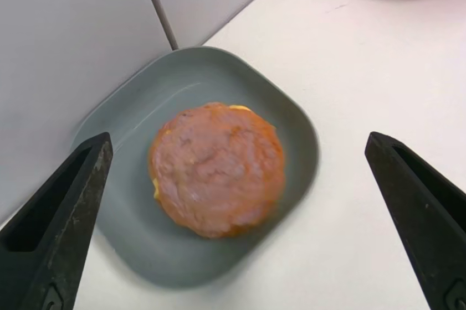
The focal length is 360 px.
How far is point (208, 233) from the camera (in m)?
0.19
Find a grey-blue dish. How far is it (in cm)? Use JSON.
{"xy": [294, 117], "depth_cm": 21.6}
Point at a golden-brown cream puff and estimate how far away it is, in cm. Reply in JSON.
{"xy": [216, 168], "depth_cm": 18.2}
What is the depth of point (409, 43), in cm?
25.0
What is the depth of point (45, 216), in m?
0.09
